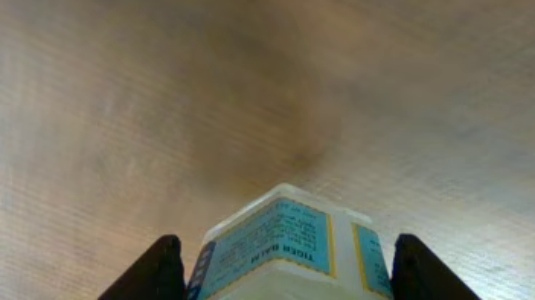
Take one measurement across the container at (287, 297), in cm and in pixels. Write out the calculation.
True size ≈ 3.5 cm
Edges: (192, 272), (386, 272)
Apparent size = 386 − 192 = 194 px
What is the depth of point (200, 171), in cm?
13.7
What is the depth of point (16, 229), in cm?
13.9
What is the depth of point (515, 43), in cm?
13.3
